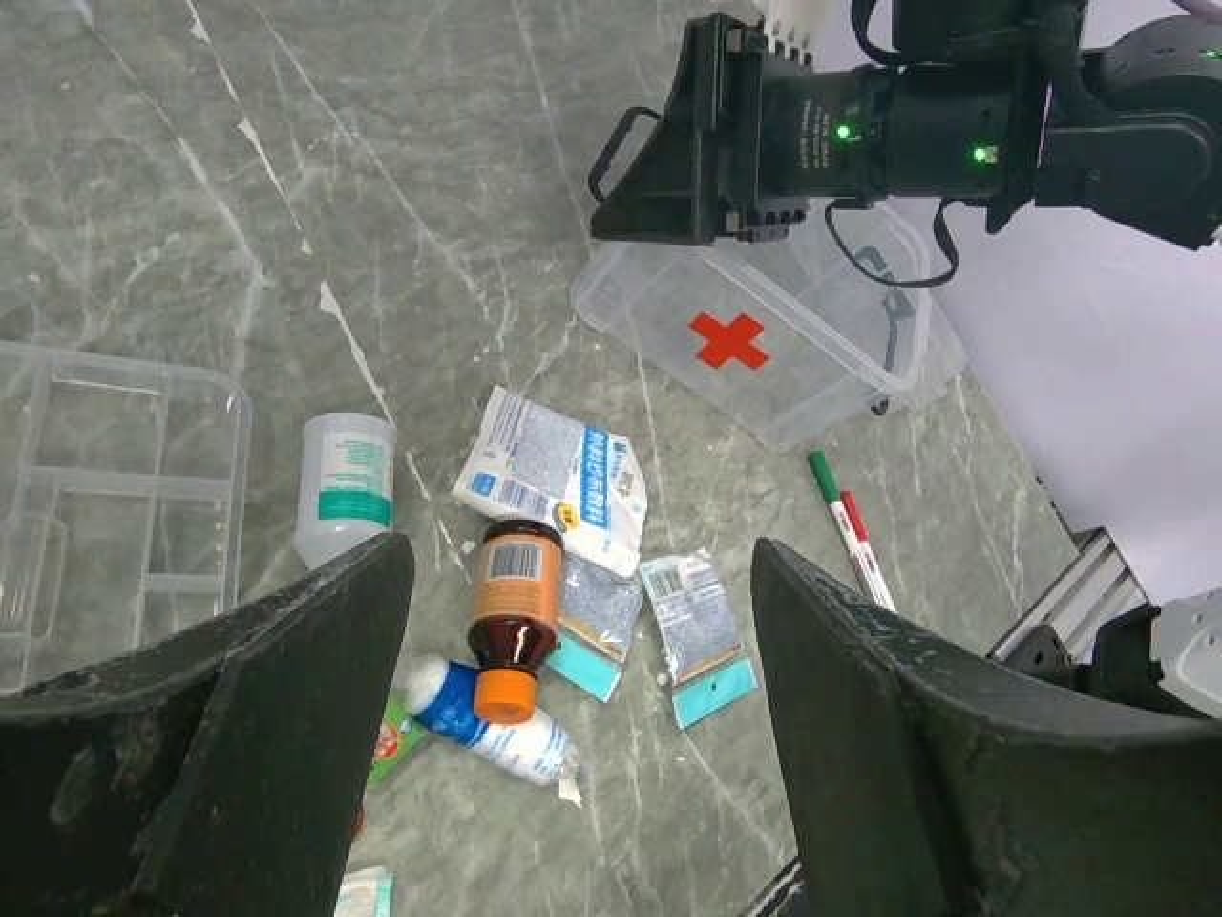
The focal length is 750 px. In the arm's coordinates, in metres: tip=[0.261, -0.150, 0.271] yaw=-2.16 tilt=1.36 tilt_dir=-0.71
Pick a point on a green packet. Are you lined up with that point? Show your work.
Green packet: pixel (401, 734)
Going straight down, the gripper lands at: (343, 715)
Offset right in the image ≈ 0.023 m
Offset up in the image ≈ -0.010 m
Image right, in the arm's axes = (cos(yaw), sin(yaw)) = (cos(-2.16), sin(-2.16)) = (-0.556, -0.831)
Image up, in the arm's axes = (-sin(yaw), cos(yaw)) = (0.831, -0.556)
Move = offset right × image right + offset up × image up = 0.023 × (-0.556, -0.831) + (-0.010) × (0.831, -0.556) = (-0.021, -0.014) m
Target = tip + move = (0.261, -0.150) + (-0.021, -0.014) = (0.240, -0.164) m
Distance to move = √((-0.021)² + (-0.014)²) = 0.025 m
Lined up (within 0.02 m)? 0.025 ≥ 0.02, so no
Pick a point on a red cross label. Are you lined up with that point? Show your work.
Red cross label: pixel (732, 342)
Going straight down, the gripper lands at: (343, 715)
Offset right in the image ≈ 0.196 m
Offset up in the image ≈ 0.240 m
Image right, in the arm's axes = (cos(yaw), sin(yaw)) = (cos(-2.16), sin(-2.16)) = (-0.556, -0.831)
Image up, in the arm's axes = (-sin(yaw), cos(yaw)) = (0.831, -0.556)
Move = offset right × image right + offset up × image up = 0.196 × (-0.556, -0.831) + 0.240 × (0.831, -0.556) = (0.090, -0.296) m
Target = tip + move = (0.261, -0.150) + (0.090, -0.296) = (0.351, -0.446) m
Distance to move = √(0.090² + (-0.296)²) = 0.309 m
Lined up (within 0.02 m)? 0.309 ≥ 0.02, so no
